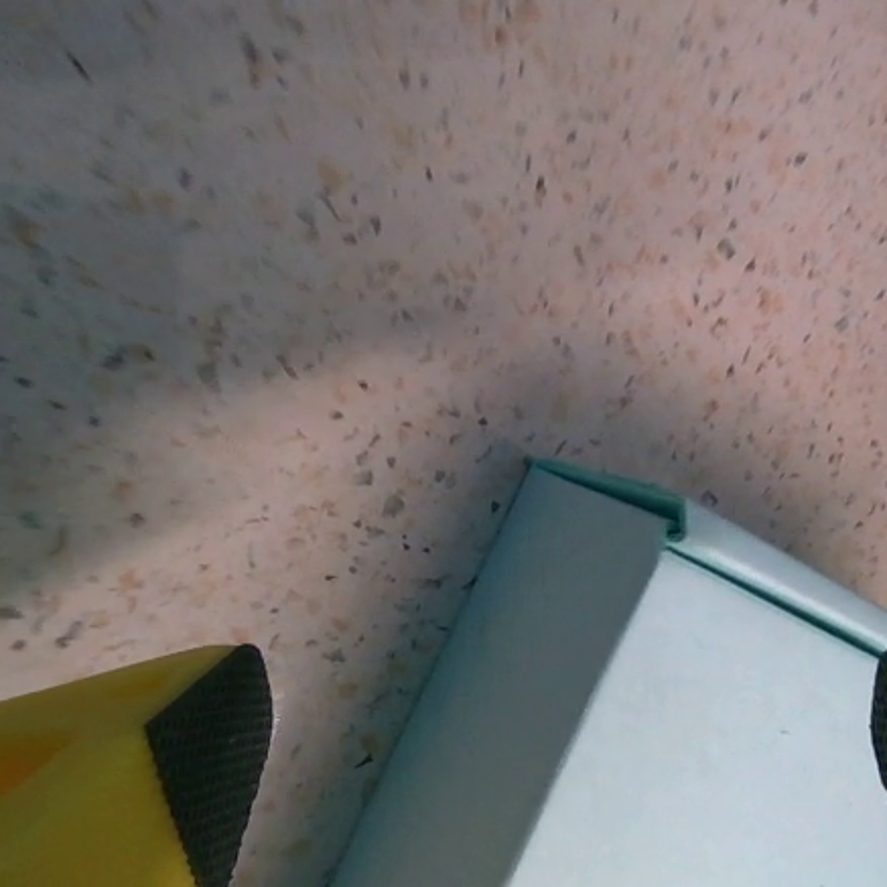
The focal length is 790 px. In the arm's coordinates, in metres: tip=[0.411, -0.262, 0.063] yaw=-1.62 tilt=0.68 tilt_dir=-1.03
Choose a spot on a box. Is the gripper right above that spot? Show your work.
Box: at (644, 709)
Spot straight below the gripper: (412, 573)
Offset right in the picture: about 0.017 m
Offset up in the picture: about -0.010 m
Picture right, in the arm's axes = (cos(yaw), sin(yaw)) = (cos(-1.62), sin(-1.62)) = (-0.049, -0.999)
Picture up, in the arm's axes = (-sin(yaw), cos(yaw)) = (0.999, -0.049)
Move = offset right * picture right + offset up * picture up = 0.017 * (-0.049, -0.999) + (-0.010) * (0.999, -0.049) = (-0.011, -0.016) m
Target = tip + move = (0.411, -0.262) + (-0.011, -0.016) = (0.400, -0.278) m
Distance to move = sqrt((-0.011)^2 + (-0.016)^2) = 0.019 m
Lined up (within 0.02 m)? 0.019 < 0.02, so yes
